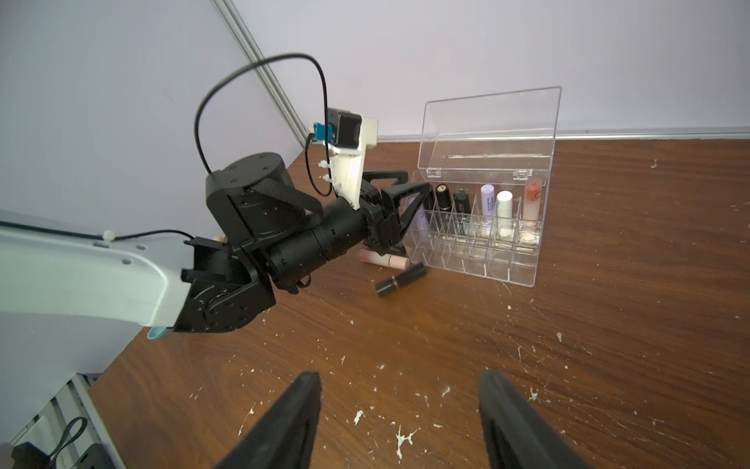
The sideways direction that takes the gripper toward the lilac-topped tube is right.
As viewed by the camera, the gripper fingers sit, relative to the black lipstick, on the left.
